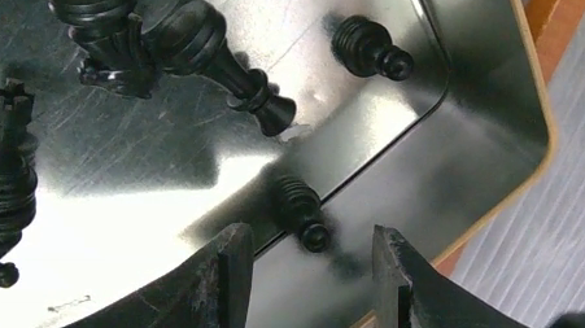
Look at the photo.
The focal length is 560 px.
- TCP lateral offset to the tan box at (501,73): right by 5.0 cm
- the small black pawn at (300,213) from gripper fingertips: 2.2 cm
- the tan box at (501,73) offset from fingertips along pointing direction: 3.1 cm
